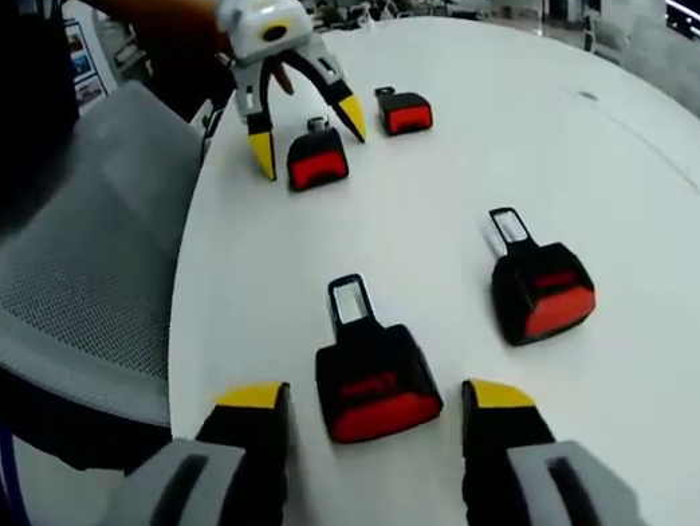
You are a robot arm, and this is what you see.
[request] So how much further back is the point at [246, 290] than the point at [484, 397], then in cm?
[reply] 10.2 centimeters
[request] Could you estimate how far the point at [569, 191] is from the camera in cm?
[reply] 17.4 centimeters
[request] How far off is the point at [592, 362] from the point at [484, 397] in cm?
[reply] 8.2 centimeters
